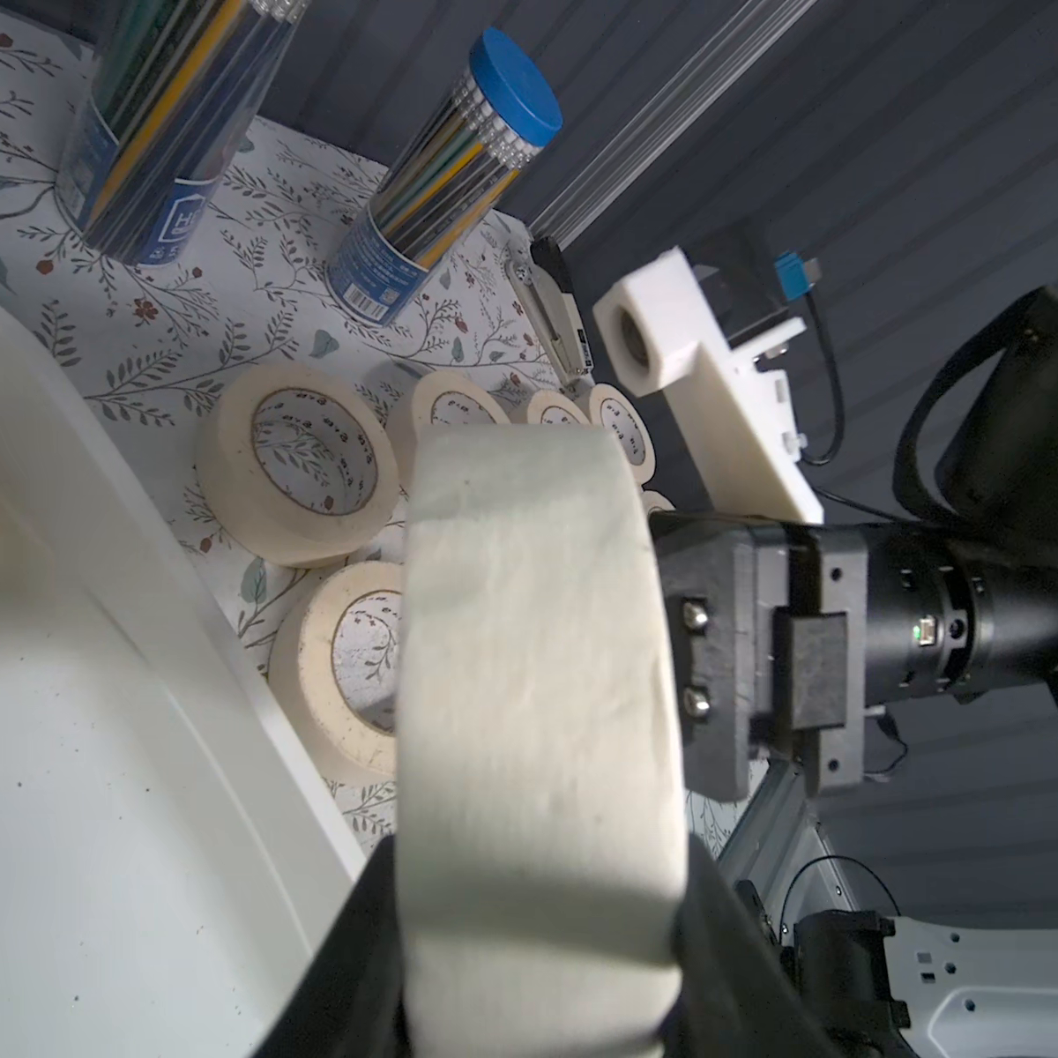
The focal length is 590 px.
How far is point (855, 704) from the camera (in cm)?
15.7
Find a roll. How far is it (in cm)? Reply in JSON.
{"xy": [291, 450], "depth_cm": 38.5}
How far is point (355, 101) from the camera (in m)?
0.539
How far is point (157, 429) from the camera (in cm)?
32.8
